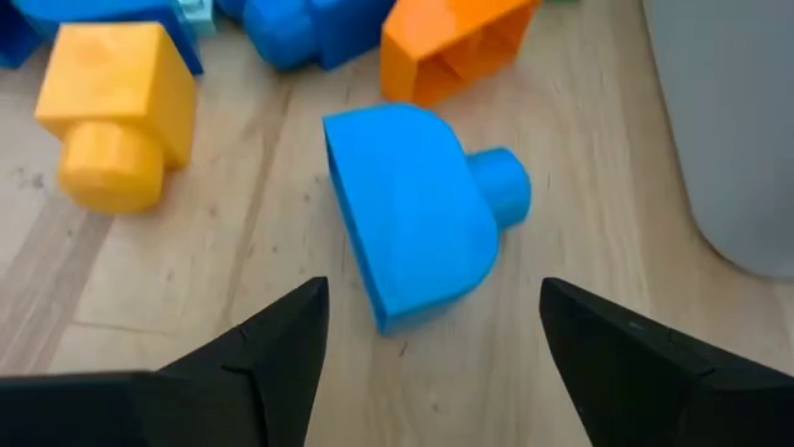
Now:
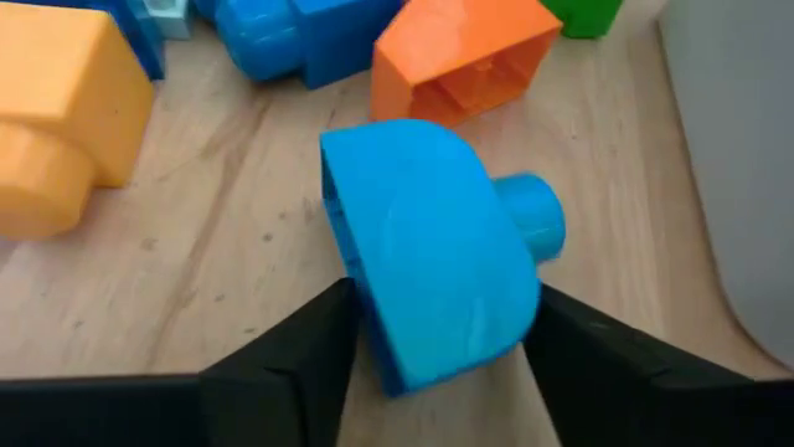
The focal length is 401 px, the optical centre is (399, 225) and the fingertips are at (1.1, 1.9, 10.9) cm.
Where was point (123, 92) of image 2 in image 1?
[177, 88]
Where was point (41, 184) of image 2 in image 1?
[132, 168]
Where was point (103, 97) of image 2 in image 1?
[166, 94]
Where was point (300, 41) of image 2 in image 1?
[315, 31]
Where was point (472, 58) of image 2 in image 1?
[465, 32]
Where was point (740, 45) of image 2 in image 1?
out of view
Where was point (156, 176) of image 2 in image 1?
[210, 156]
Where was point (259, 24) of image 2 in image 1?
[279, 20]
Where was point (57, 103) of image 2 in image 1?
[139, 103]
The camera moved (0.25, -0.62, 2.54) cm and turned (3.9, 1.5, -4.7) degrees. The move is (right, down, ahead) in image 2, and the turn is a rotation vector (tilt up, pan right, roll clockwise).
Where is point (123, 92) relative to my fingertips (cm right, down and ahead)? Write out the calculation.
Same point in image 1: (177, 88)
Lens distortion: small
Without the rotation = (177, 88) rotated by (-3.9, -1.5, 4.7) degrees = (179, 98)
Shift in x = 179 − 123 = 56 px
Pixels from centre = 179 − 399 = -220 px
Depth = (focal length × move right − pixels from centre × move ahead) / shift = (401 × 0.25 − (-220) × 2.54) / 56 = (100.25 − (-558.8)) / 56 = 659.05 / 56 = 11.8 cm
Right of the camera ≈ -8.3 cm
Down from the camera ≈ -4.0 cm
Offset = (right, down, depth) − fingertips = (-8.3, -4.0, 11.8) − (1.1, 1.9, 10.9) = (-9.4, -5.9, 0.9) cm
Between the fingers? no
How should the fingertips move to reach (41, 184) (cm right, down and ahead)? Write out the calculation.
Same point in image 1: (132, 168)
Lens distortion: small
Without the rotation = (132, 168) rotated by (-3.9, -1.5, 4.7) degrees = (124, 173)
Shift in x = 124 − 41 = 83 px
Pixels from centre = 124 − 399 = -275 px
Depth = (focal length × move right − pixels from centre × move ahead) / shift = (401 × 0.25 − (-275) × 2.54) / 83 = (100.25 − (-698.5)) / 83 = 798.75 / 83 = 9.6 cm
Right of the camera = (x − centre x) × depth / focal length = (41 − 399) × 9.6 / 401 = -8.6 cm
Down from the camera = (y − centre y) × depth / focal length = (184 − 225) × 9.6 / 401 = -1.0 cm
Offset = (right, down, depth) − fingertips = (-8.6, -1.0, 9.6) − (1.1, 1.9, 10.9) = (-9.7, -2.9, -1.3) cm
Between the fingers? no
